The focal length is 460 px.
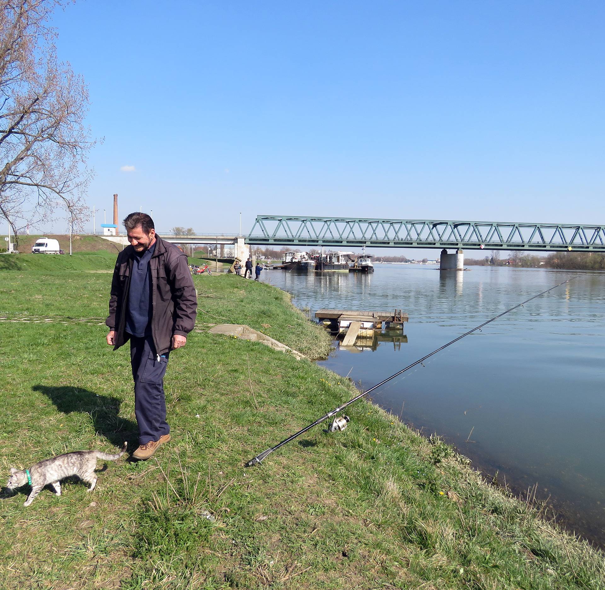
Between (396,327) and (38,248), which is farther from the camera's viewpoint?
(38,248)

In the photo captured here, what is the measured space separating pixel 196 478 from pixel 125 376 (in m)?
3.26

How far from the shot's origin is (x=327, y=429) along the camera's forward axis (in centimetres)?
537

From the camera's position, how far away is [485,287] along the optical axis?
5238cm

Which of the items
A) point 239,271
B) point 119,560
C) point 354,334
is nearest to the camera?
point 119,560

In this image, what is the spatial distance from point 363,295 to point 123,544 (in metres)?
37.3

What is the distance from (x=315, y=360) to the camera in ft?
43.8

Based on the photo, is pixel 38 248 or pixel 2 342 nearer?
pixel 2 342

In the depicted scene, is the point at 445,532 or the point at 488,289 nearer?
the point at 445,532

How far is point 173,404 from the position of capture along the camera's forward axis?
5.64 metres

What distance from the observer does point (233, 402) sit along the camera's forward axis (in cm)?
602

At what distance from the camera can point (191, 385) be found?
21.5ft

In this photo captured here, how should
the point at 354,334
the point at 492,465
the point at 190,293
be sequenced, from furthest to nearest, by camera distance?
the point at 354,334, the point at 492,465, the point at 190,293

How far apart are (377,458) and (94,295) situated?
573 inches

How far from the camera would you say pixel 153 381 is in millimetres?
4102

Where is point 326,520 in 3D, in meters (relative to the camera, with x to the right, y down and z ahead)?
(0.18, 1.74, 3.52)

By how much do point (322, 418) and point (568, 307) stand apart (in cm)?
3137

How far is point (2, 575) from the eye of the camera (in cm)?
270

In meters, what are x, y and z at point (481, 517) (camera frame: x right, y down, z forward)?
(1.73, 2.15, 4.41)

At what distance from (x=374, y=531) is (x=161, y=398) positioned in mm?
2192

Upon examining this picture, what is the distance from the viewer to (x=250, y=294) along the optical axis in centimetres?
2286

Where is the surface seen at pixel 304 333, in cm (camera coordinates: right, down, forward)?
(8, 129, 1545)

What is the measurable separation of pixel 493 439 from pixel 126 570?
6.76 metres
